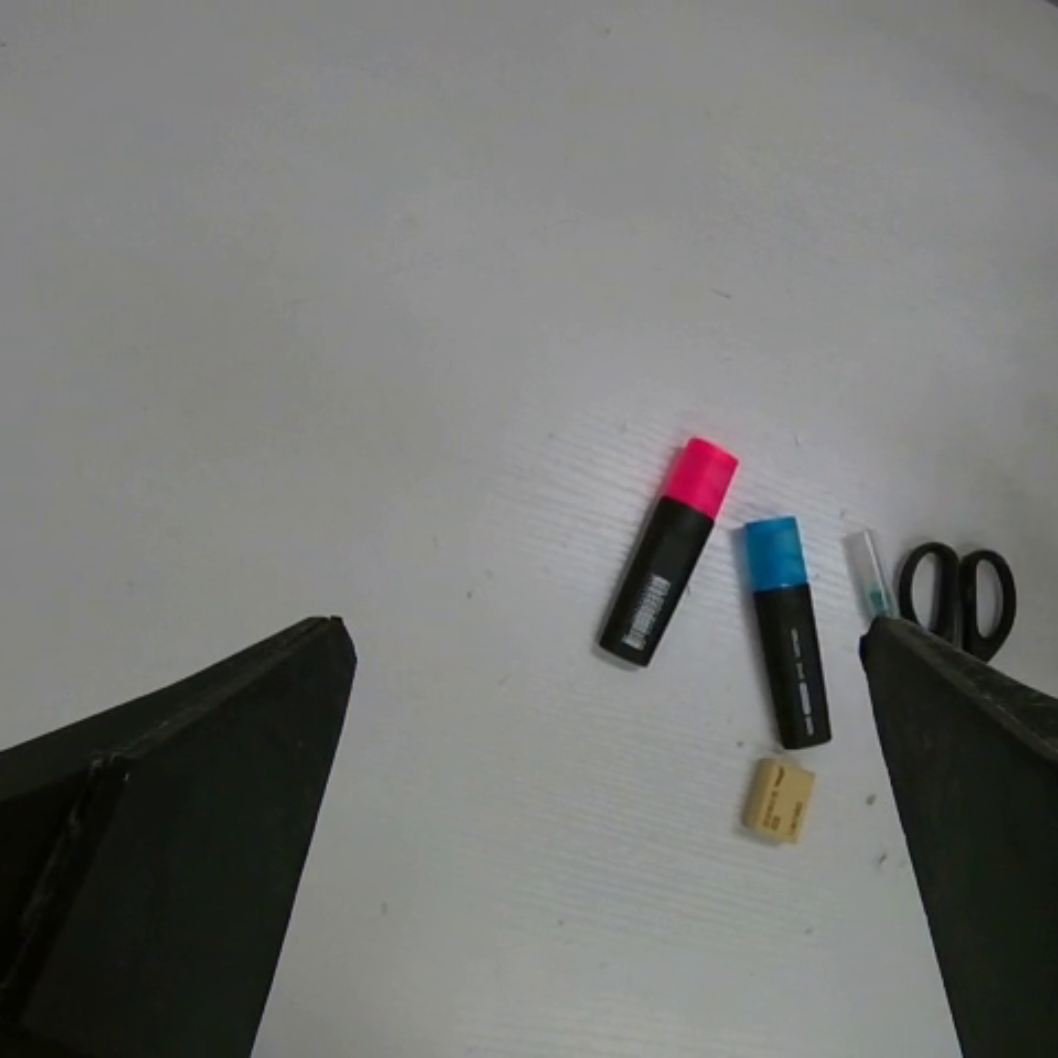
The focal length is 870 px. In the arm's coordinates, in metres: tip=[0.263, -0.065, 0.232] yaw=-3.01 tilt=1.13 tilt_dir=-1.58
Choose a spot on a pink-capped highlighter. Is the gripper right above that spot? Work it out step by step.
Pink-capped highlighter: pixel (682, 519)
Spot straight below the gripper: (480, 691)
Error right in the image ≈ 0.084 m
Error up in the image ≈ 0.075 m
Image right, in the arm's axes = (cos(yaw), sin(yaw)) = (cos(-3.01), sin(-3.01)) = (-0.991, -0.131)
Image up, in the arm's axes = (-sin(yaw), cos(yaw)) = (0.131, -0.991)
Move = error right × image right + error up × image up = 0.084 × (-0.991, -0.131) + 0.075 × (0.131, -0.991) = (-0.073, -0.085) m
Target = tip + move = (0.263, -0.065) + (-0.073, -0.085) = (0.190, -0.150) m
Distance to move = √((-0.073)² + (-0.085)²) = 0.112 m
Lined up (within 0.02 m)? 0.112 ≥ 0.02, so no
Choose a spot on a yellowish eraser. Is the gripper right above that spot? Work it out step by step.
Yellowish eraser: pixel (774, 814)
Spot straight below the gripper: (480, 691)
Error right in the image ≈ 0.127 m
Error up in the image ≈ -0.052 m
Image right, in the arm's axes = (cos(yaw), sin(yaw)) = (cos(-3.01), sin(-3.01)) = (-0.991, -0.131)
Image up, in the arm's axes = (-sin(yaw), cos(yaw)) = (0.131, -0.991)
Move = error right × image right + error up × image up = 0.127 × (-0.991, -0.131) + (-0.052) × (0.131, -0.991) = (-0.133, 0.035) m
Target = tip + move = (0.263, -0.065) + (-0.133, 0.035) = (0.130, -0.030) m
Distance to move = √((-0.133)² + 0.035²) = 0.138 m
Lined up (within 0.02 m)? 0.138 ≥ 0.02, so no
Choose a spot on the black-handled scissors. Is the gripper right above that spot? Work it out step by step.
Black-handled scissors: pixel (955, 594)
Spot straight below the gripper: (480, 691)
Error right in the image ≈ 0.227 m
Error up in the image ≈ 0.049 m
Image right, in the arm's axes = (cos(yaw), sin(yaw)) = (cos(-3.01), sin(-3.01)) = (-0.991, -0.131)
Image up, in the arm's axes = (-sin(yaw), cos(yaw)) = (0.131, -0.991)
Move = error right × image right + error up × image up = 0.227 × (-0.991, -0.131) + 0.049 × (0.131, -0.991) = (-0.219, -0.078) m
Target = tip + move = (0.263, -0.065) + (-0.219, -0.078) = (0.044, -0.143) m
Distance to move = √((-0.219)² + (-0.078)²) = 0.232 m
Lined up (within 0.02 m)? 0.232 ≥ 0.02, so no
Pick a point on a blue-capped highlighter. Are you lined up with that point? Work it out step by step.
Blue-capped highlighter: pixel (774, 541)
Spot straight below the gripper: (480, 691)
Error right in the image ≈ 0.128 m
Error up in the image ≈ 0.068 m
Image right, in the arm's axes = (cos(yaw), sin(yaw)) = (cos(-3.01), sin(-3.01)) = (-0.991, -0.131)
Image up, in the arm's axes = (-sin(yaw), cos(yaw)) = (0.131, -0.991)
Move = error right × image right + error up × image up = 0.128 × (-0.991, -0.131) + 0.068 × (0.131, -0.991) = (-0.118, -0.084) m
Target = tip + move = (0.263, -0.065) + (-0.118, -0.084) = (0.145, -0.149) m
Distance to move = √((-0.118)² + (-0.084)²) = 0.145 m
Lined up (within 0.02 m)? 0.145 ≥ 0.02, so no
